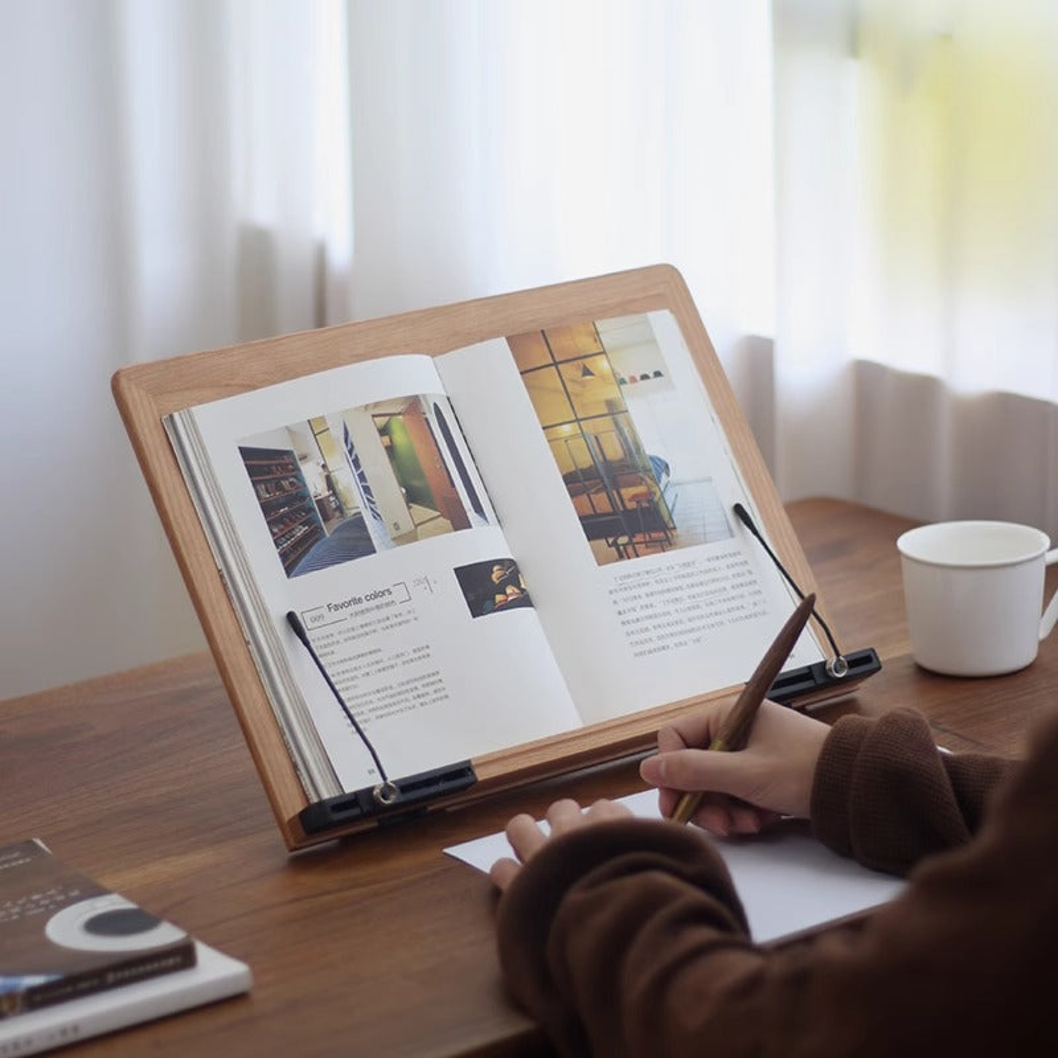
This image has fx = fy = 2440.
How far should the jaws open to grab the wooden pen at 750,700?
0.01 meters
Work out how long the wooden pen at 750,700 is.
0.14 meters
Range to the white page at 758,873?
1.26 meters
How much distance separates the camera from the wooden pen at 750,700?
1.31 meters
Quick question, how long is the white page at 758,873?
0.23 meters
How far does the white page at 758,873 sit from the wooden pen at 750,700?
0.10 meters
